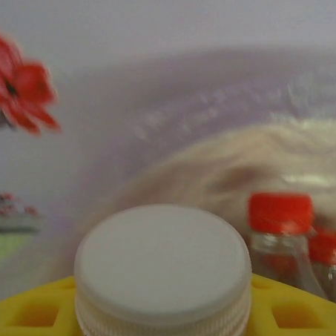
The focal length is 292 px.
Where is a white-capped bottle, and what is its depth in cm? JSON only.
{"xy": [162, 271], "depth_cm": 6.1}
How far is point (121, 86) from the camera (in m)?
0.251
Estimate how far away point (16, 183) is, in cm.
38.7
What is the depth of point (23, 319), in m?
0.067
